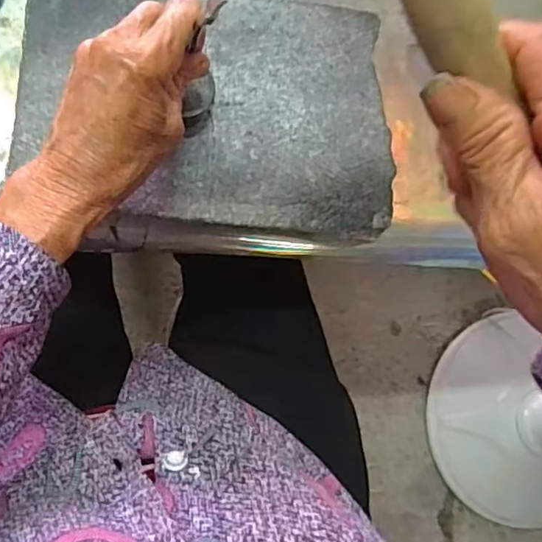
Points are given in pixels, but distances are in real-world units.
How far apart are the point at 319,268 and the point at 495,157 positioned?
32.78 inches

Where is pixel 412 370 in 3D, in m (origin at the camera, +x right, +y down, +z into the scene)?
(0.236, 0.178, 1.093)

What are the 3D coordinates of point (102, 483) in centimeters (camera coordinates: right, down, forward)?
(-9.3, 11.6, 29.3)

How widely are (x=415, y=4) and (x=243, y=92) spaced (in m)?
0.181

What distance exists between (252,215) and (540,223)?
191 mm

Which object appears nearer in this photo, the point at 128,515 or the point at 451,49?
the point at 451,49

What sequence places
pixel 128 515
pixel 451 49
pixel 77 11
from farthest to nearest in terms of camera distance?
pixel 77 11 > pixel 128 515 > pixel 451 49

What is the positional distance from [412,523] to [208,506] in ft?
2.961

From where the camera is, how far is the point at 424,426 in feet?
3.566

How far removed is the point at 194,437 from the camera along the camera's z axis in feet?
1.037

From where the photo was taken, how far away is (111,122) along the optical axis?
0.813 feet

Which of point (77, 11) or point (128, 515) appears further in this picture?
point (77, 11)

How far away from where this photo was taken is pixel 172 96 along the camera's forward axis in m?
0.283

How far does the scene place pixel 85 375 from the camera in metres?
0.485

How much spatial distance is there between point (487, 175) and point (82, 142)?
0.166 meters

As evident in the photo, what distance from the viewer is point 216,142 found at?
0.355m

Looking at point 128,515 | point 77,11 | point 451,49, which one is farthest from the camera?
point 77,11

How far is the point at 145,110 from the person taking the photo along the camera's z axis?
0.831 ft

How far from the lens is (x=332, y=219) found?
381mm

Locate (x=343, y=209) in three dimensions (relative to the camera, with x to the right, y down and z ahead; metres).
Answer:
(0.042, -0.040, 0.383)

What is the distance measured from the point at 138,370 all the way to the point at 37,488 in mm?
113

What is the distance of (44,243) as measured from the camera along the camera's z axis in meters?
0.247
